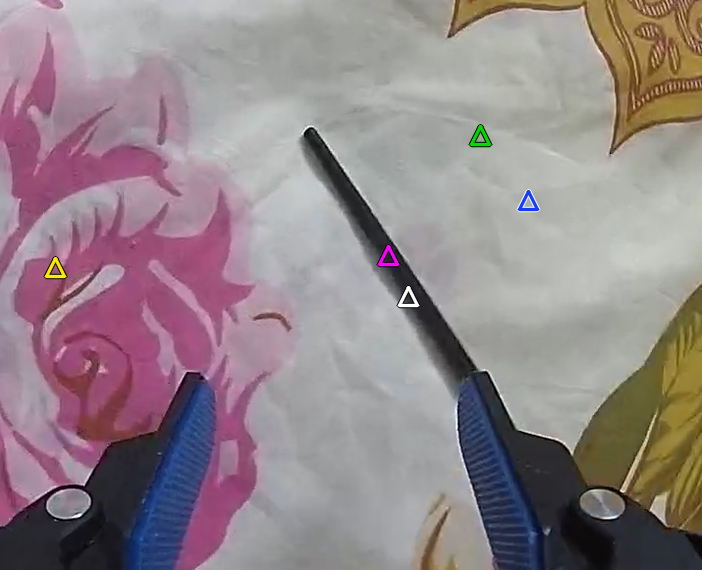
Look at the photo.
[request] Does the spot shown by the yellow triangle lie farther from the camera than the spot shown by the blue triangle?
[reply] No.
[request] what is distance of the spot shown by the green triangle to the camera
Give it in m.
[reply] 0.152
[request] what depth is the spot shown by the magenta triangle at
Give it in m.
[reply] 0.149
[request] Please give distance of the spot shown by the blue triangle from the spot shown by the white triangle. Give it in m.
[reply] 0.042
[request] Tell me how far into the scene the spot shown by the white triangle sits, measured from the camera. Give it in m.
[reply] 0.151
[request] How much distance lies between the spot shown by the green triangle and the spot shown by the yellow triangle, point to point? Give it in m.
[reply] 0.111
